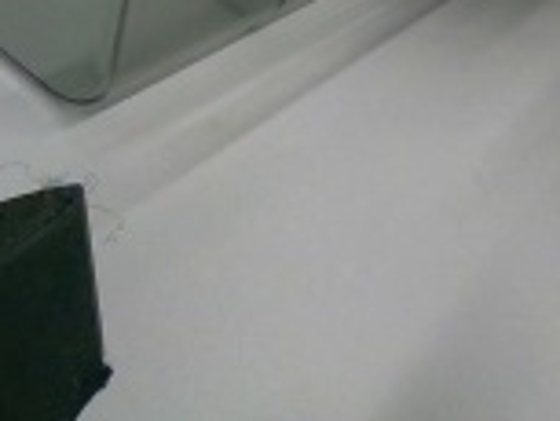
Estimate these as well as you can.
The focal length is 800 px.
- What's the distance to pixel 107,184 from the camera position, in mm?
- 176 mm
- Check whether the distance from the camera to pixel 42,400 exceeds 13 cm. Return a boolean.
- false
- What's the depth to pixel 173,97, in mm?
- 198 mm
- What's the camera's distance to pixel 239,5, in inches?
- 7.8 in
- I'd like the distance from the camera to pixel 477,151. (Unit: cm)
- 21.7 cm
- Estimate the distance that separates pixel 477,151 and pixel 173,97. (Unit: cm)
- 8.3 cm
